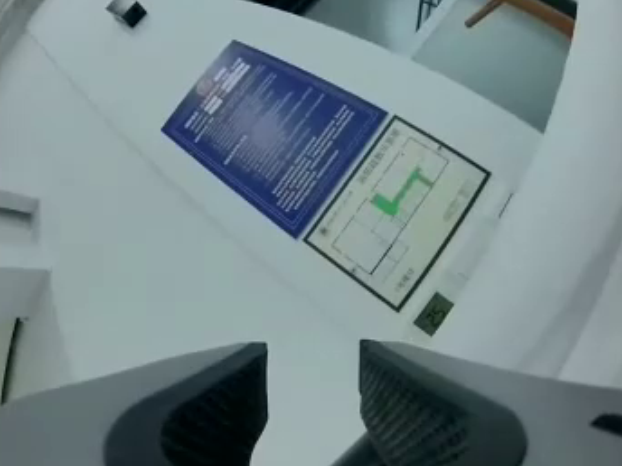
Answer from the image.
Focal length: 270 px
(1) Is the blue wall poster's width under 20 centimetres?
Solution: No
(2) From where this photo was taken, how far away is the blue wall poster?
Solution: 54.6 centimetres
